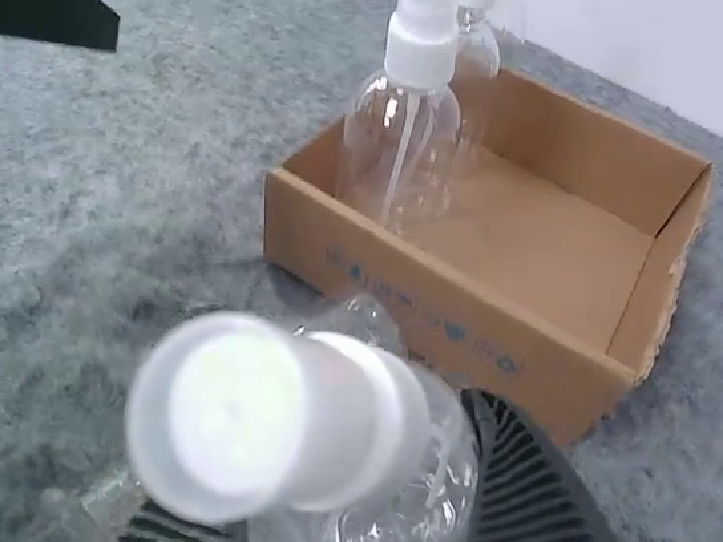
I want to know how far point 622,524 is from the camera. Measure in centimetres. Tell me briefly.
Point 622,524 lies at roughly 23.4 centimetres from the camera.
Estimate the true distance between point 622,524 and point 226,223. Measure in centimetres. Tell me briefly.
Point 226,223 lies at a distance from point 622,524 of about 21.9 centimetres.
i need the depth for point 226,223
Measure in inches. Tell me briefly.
From the viewpoint of this photo, point 226,223 is 11.9 inches away.
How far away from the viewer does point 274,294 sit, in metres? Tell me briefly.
The distance from the camera to point 274,294 is 0.282 metres.
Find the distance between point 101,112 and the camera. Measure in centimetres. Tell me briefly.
The distance from the camera to point 101,112 is 33.5 centimetres.
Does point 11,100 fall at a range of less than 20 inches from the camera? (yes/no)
yes
